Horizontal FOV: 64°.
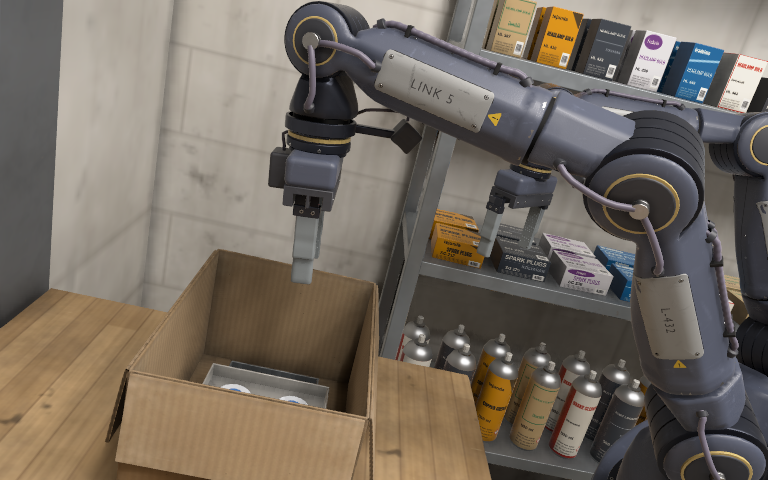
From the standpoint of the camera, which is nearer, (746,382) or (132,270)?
(746,382)

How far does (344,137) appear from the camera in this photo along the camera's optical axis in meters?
0.58

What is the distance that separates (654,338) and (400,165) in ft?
3.08

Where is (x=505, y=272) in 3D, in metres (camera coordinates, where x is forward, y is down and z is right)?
(1.210, 0.064, 0.241)

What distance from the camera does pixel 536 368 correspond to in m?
1.38

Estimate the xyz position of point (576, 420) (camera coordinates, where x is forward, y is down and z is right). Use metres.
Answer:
(1.331, 0.393, 0.420)

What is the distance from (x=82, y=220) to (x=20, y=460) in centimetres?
60.5

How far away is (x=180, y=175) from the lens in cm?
146.9

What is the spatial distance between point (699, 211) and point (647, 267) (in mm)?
68

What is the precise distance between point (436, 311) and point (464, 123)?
109.6 centimetres

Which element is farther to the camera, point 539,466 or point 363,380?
point 539,466

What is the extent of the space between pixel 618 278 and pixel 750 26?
64.5 centimetres

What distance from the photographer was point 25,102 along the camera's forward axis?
75.6 cm

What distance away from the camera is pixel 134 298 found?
1.52 metres

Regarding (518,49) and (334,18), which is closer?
(334,18)

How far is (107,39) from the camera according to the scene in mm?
1055

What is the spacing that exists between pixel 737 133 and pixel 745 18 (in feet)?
2.05

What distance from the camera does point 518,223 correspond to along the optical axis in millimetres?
1504

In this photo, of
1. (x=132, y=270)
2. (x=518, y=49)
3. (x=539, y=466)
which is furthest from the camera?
(x=132, y=270)

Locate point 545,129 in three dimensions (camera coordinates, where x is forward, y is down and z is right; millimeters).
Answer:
(512, -93, 135)

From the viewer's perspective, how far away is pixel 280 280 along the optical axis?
796 mm

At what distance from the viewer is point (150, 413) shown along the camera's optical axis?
20.39 inches

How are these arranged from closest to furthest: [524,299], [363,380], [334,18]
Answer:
[334,18] → [363,380] → [524,299]
